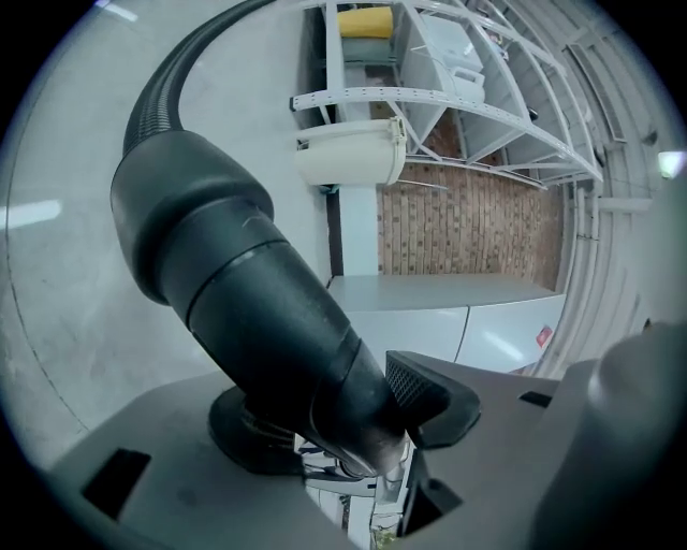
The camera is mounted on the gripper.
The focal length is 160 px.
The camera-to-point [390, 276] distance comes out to 1.132 m.
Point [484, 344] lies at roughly 0.629 m from the camera.
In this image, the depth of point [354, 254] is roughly 1.144 m.
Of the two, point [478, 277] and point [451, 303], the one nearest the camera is point [451, 303].
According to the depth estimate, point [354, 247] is 1.134 m from the camera.
